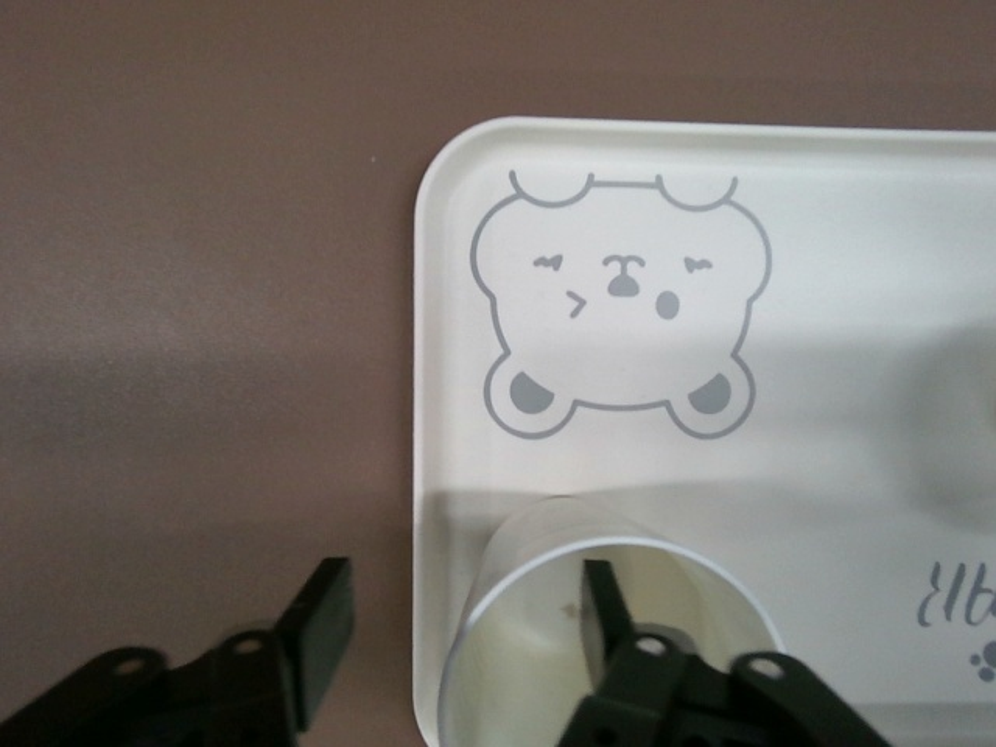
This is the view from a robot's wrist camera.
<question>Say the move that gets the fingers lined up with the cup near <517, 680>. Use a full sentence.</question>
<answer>The gripper is lined up with the cup near <517, 680> once it moves 15 millimetres right and 38 millimetres down.</answer>
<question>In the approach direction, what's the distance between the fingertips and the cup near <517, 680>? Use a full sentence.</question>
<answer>The approach depth from the fingertips to the cup near <517, 680> is about 28 millimetres.</answer>
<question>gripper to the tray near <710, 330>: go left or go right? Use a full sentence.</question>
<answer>The side of the gripper that the tray near <710, 330> is on is the right.</answer>
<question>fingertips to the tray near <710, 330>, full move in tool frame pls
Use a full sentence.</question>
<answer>Measured from the fingertips in the gripper's frame, the tray near <710, 330> lies 82 millimetres right, 75 millimetres up and 51 millimetres forward.</answer>
